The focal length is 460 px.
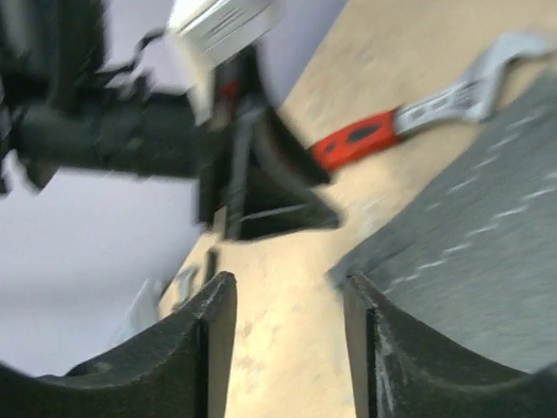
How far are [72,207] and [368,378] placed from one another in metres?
0.586

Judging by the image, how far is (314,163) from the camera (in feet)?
1.110

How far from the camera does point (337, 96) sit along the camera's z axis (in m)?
0.479

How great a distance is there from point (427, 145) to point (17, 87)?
0.941 ft

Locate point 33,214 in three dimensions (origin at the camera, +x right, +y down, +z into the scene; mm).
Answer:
(-309, 7, 591)

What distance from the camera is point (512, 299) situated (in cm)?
28.8

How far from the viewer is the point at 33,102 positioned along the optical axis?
10.28 inches

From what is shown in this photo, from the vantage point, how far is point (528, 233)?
0.291 metres

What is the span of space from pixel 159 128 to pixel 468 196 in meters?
0.219

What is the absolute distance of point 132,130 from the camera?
0.269 m

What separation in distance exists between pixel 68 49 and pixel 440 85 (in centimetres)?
27.5

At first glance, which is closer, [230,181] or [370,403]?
[370,403]

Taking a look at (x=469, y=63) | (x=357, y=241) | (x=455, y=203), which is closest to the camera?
(x=455, y=203)

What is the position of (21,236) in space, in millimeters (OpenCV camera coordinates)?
(-333, 36, 606)

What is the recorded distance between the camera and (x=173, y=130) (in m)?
0.272

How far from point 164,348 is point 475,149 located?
12.22 inches

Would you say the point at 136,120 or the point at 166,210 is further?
the point at 166,210

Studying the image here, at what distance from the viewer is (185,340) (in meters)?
0.088

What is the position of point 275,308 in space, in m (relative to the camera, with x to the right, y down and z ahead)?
(-0.002, 0.104, 0.475)

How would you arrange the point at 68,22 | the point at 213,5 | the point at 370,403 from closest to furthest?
the point at 370,403 < the point at 213,5 < the point at 68,22

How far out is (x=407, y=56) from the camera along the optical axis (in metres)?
0.413

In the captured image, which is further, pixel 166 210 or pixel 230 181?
pixel 166 210

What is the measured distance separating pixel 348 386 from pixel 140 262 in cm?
42.5
